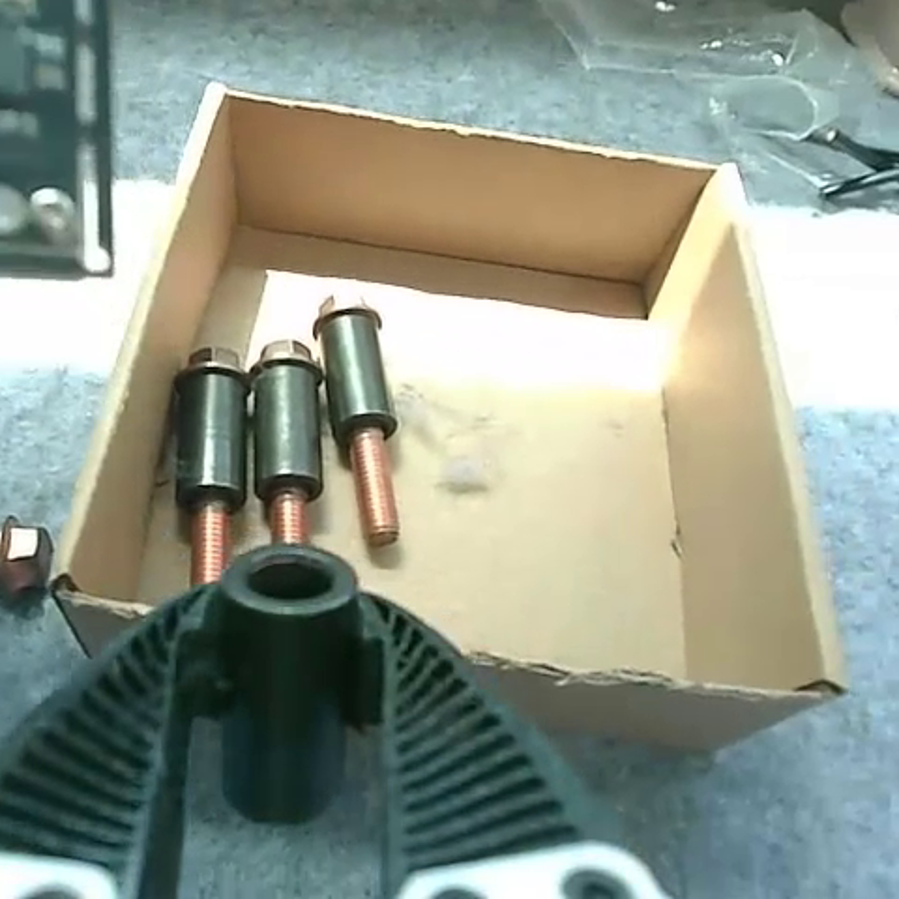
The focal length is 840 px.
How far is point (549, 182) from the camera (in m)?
0.250
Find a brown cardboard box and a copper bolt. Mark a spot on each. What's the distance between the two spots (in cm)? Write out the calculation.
Brown cardboard box: at (620, 562), depth ≈ 22.5 cm
Copper bolt: at (368, 448), depth ≈ 22.3 cm
Gap across the image ≈ 7.4 cm
Depth gap = 22.5 - 22.3 = 0.2 cm
Straight-line distance = √(gap across the image² + depth gap²) = √(7.4² + 0.2²) = 7.4 cm
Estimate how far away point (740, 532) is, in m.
0.200
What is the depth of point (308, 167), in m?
0.256
